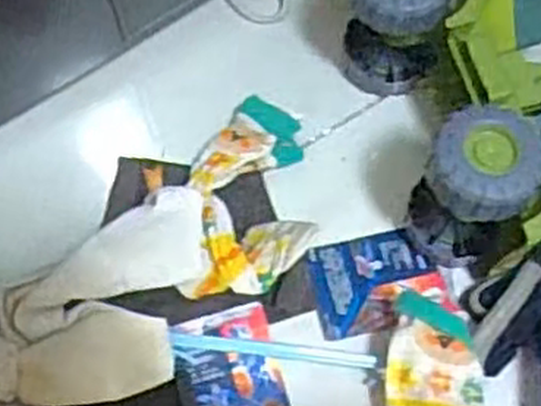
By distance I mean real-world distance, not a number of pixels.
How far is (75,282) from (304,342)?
0.455 ft

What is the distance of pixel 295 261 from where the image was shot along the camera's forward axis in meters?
0.529

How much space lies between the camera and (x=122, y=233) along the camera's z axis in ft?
1.676

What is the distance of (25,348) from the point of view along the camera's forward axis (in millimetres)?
504

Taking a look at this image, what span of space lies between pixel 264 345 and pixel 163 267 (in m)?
0.076

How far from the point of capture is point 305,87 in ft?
1.957

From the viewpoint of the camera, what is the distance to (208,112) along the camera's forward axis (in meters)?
0.599

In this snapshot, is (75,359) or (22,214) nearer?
(75,359)

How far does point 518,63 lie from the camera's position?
1.713 feet

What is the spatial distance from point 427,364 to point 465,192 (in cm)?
9.9

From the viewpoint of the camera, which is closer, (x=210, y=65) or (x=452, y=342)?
(x=452, y=342)

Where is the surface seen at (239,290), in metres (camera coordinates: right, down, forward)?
(-0.018, 0.051, 0.526)

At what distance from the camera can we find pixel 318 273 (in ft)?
1.784

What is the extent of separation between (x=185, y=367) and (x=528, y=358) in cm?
20.0

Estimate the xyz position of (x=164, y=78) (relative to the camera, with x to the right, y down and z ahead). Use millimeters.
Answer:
(-71, -84, 607)

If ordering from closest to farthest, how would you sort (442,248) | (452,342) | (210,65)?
1. (452,342)
2. (442,248)
3. (210,65)

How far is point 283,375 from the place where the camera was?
0.528 m

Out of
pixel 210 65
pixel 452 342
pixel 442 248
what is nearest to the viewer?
pixel 452 342

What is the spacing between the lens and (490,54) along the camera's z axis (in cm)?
51.8

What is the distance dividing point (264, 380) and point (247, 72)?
0.207 m

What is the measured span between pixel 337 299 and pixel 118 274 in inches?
5.15

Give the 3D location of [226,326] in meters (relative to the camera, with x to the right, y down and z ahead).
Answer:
(-0.026, 0.073, 0.533)

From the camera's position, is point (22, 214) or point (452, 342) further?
point (22, 214)
